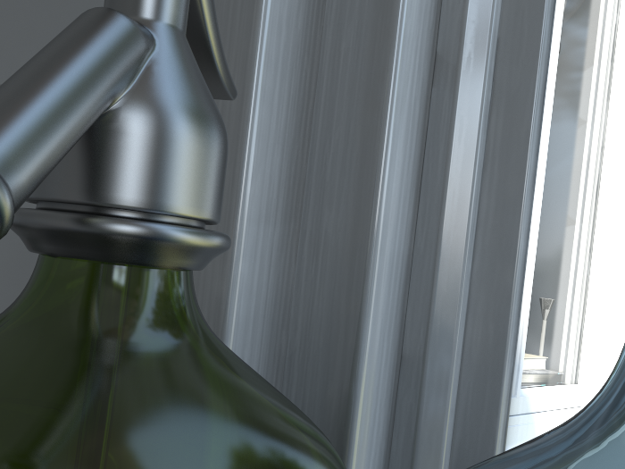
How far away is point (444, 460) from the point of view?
278 millimetres

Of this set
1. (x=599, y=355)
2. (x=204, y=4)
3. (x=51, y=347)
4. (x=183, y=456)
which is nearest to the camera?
(x=204, y=4)

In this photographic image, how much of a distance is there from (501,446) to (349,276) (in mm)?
82

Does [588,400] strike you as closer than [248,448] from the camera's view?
Yes

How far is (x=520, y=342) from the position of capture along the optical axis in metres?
0.28

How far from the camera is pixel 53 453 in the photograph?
11.6 feet

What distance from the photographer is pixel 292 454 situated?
9.64ft

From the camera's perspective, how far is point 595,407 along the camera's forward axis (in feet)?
6.92

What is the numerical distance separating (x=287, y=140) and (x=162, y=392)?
10.7 feet

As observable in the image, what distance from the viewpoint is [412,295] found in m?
0.29

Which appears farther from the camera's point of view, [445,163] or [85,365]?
[85,365]

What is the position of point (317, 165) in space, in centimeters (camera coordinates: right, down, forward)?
(0, -3, 29)

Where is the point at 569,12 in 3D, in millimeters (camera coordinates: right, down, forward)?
(91, -78, 283)

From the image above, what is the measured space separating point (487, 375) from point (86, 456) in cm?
581

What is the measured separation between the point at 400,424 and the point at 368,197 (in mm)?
83

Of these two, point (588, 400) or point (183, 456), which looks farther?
point (183, 456)

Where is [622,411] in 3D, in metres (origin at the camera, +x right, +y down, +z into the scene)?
(2.16, 1.23, 5.47)

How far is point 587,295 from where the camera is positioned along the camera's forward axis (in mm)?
267

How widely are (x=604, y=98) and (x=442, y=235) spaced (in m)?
0.07

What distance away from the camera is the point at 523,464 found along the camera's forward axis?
2.17 m

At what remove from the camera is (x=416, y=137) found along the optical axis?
29cm

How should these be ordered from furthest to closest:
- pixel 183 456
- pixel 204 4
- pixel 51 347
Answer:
1. pixel 183 456
2. pixel 51 347
3. pixel 204 4
